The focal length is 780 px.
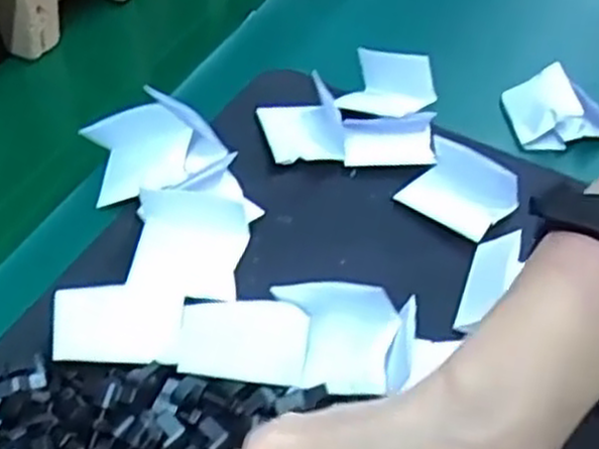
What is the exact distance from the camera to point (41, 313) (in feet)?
1.236

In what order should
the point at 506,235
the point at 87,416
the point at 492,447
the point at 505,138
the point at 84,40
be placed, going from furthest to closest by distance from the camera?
1. the point at 84,40
2. the point at 505,138
3. the point at 506,235
4. the point at 87,416
5. the point at 492,447

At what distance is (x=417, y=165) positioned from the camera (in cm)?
49.2

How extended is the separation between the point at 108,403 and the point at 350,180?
8.39 inches

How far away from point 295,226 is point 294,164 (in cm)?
5.2

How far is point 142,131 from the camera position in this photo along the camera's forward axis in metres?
0.461

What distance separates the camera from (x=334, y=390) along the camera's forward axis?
1.211ft

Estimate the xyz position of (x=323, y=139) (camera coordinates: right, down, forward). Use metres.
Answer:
(0.015, -0.054, 0.498)

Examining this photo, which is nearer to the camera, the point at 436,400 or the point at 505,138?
the point at 436,400

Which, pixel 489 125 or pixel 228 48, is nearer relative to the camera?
pixel 489 125

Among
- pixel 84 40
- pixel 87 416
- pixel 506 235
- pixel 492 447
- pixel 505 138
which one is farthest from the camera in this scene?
pixel 84 40

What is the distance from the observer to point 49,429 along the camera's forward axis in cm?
33.9

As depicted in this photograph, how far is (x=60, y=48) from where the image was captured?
583 millimetres

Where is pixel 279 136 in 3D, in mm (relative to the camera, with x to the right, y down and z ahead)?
(-13, -56, 502)

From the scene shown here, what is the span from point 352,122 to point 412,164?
0.161 feet

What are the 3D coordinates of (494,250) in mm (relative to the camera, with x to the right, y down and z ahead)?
(110, 15, 442)

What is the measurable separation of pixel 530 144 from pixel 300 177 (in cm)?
16.2

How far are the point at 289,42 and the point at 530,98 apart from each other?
0.214m

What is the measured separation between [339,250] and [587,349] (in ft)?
0.636

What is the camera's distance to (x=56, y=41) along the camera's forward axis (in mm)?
573

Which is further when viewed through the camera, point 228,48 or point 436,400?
point 228,48

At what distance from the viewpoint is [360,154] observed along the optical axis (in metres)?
0.492

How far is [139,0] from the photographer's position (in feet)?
2.249
